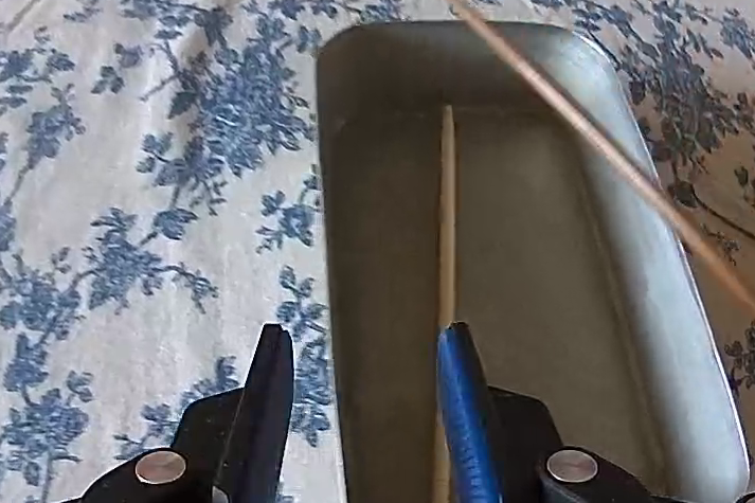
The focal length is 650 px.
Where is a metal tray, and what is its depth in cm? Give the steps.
Position in the image: (577, 294)
Opposite edges: (330, 339), (665, 226)
Apparent size = sqrt((665 - 330)**2 + (339 - 226)**2) = 354 px
Actual size ~ 13.0 cm
Depth = focal length * actual size / apparent size = 650 * 13.0 / 354 = 23.9 cm
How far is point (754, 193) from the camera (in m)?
0.287
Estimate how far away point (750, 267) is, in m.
0.262
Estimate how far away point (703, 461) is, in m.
0.183
